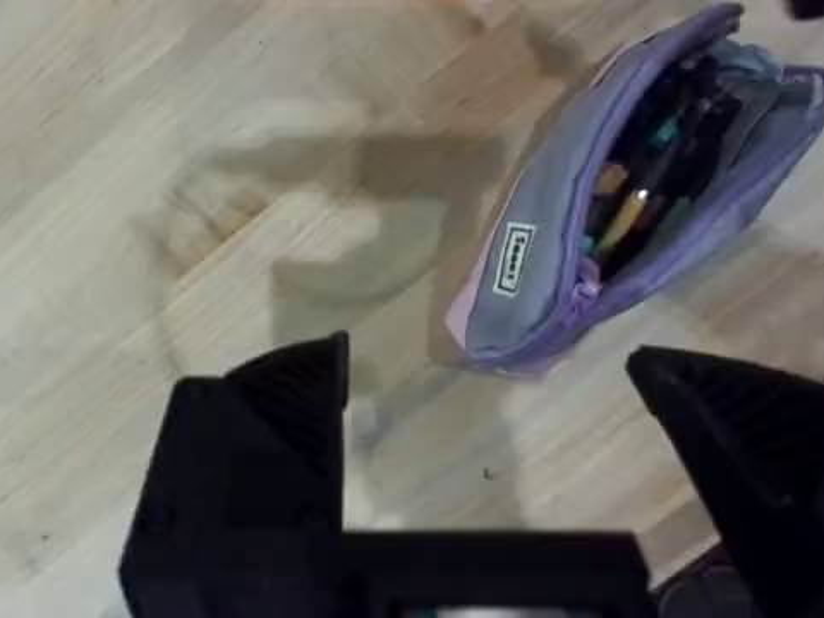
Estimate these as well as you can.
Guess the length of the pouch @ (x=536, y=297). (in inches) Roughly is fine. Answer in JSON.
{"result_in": 9}
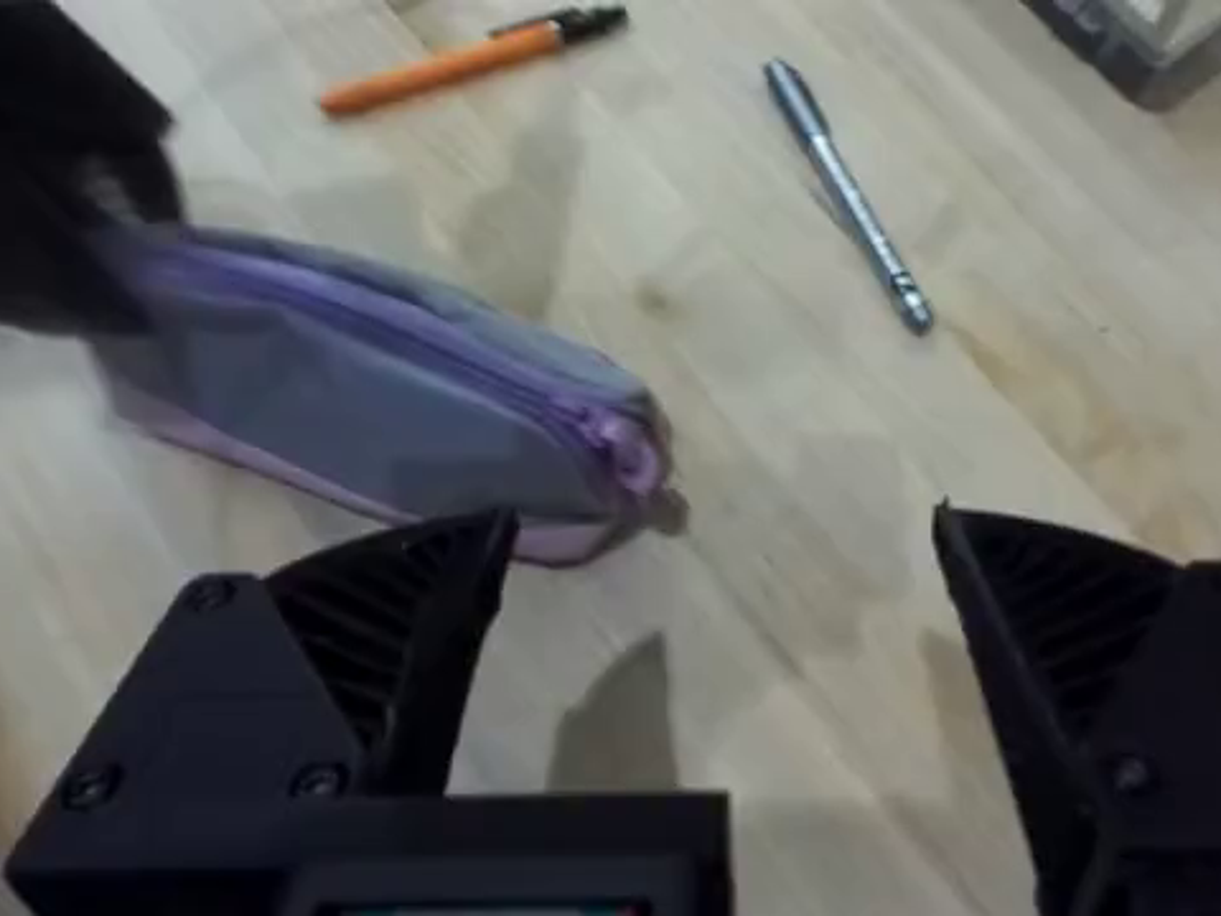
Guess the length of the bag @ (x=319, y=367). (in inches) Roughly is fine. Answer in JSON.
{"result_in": 7}
